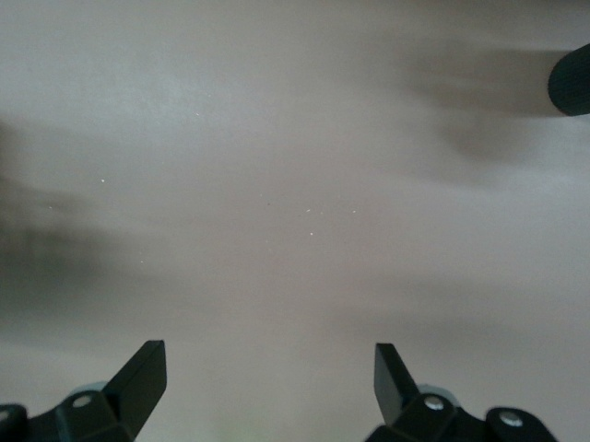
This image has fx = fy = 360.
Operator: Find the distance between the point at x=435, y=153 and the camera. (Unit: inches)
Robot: The camera is 22.0 in from the point at x=435, y=153.
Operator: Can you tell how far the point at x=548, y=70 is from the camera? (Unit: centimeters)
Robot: The point at x=548, y=70 sits about 53.4 cm away.
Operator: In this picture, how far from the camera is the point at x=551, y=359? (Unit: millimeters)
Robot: Close to 601 mm.
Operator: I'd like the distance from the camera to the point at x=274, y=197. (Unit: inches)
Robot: Depth: 22.7 in.
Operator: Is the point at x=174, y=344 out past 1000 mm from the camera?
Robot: no
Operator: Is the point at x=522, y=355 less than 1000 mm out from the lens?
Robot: yes
